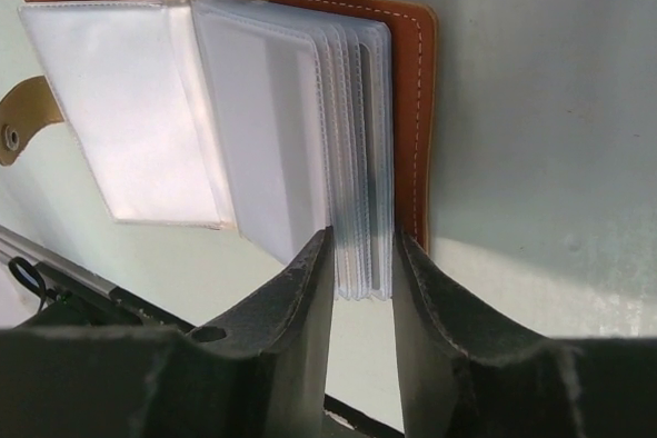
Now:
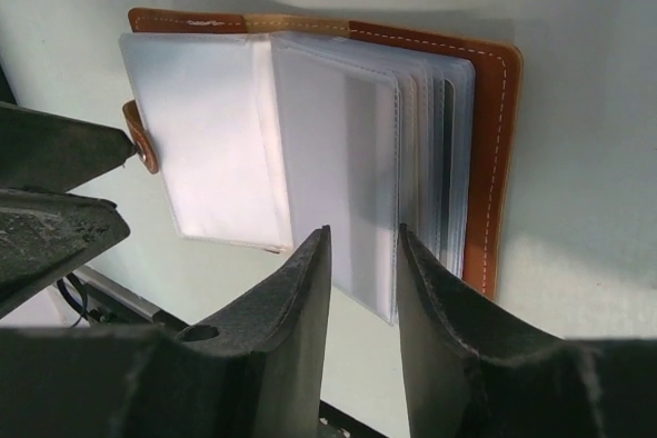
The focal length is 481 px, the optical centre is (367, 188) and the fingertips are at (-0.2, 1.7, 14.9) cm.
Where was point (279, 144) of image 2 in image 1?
[209, 116]
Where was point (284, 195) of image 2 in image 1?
[219, 169]
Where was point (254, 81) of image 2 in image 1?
[175, 50]
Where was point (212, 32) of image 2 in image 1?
out of view
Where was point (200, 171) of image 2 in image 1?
[127, 150]
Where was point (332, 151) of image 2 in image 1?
[262, 122]
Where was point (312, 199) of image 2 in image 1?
[250, 172]
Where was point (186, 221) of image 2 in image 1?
[117, 205]
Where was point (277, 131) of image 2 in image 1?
[206, 103]
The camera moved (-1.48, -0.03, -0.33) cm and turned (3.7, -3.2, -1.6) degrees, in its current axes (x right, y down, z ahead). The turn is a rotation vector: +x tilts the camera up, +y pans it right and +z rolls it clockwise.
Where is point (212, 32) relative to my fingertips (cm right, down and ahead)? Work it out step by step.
Match in image 1: out of view, so can't triangulate
Depth by eye ~ 18.5 cm
Right of the camera = (x - centre x) * depth / focal length = (212 - 367) * 18.5 / 481 = -6.0 cm
Down from the camera = (y - centre y) * depth / focal length = (32 - 188) * 18.5 / 481 = -6.0 cm
From the fingertips = (right, down, depth) - fingertips = (-6.0, -6.0, 18.5) - (-0.2, 1.7, 14.9) = (-5.8, -7.7, 3.6) cm
If I closed now, would that point be between the fingertips? no
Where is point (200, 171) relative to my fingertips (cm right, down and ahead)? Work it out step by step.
Match in image 1: (127, 150)
Lens distortion: small
Corrected for the turn = (127, 150) rotated by (-3.7, 3.2, 1.6) degrees = (161, 176)
Disparity in x = 161 - 200 = -39 px
Pixels from centre = 161 - 367 = -206 px
Depth = (focal length * move right - pixels from centre * move ahead) / disparity = (481 * (-1.48) - (-206) * (-0.33)) / (-39) = (-711.88 - 67.98) / (-39) = -779.86 / (-39) = 20.0 cm
Right of the camera = (x - centre x) * depth / focal length = (200 - 367) * 20.0 / 481 = -6.9 cm
Down from the camera = (y - centre y) * depth / focal length = (171 - 188) * 20.0 / 481 = -0.7 cm
From the fingertips = (right, down, depth) - fingertips = (-6.9, -0.7, 20.0) - (-0.2, 1.7, 14.9) = (-6.7, -2.4, 5.1) cm
If I closed now, would that point be between the fingertips? no
